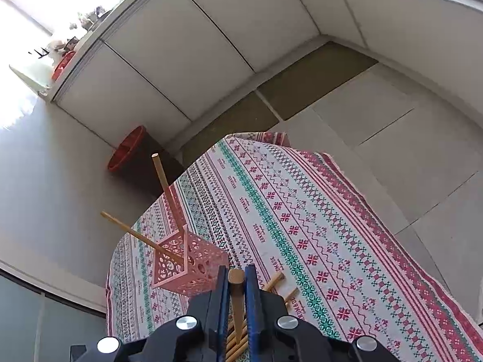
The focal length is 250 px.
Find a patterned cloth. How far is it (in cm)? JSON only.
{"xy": [279, 206], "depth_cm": 40.1}
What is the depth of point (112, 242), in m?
0.888
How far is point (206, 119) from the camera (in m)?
1.229
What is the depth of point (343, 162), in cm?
67.6
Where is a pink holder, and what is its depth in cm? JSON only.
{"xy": [194, 277], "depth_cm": 32.4}
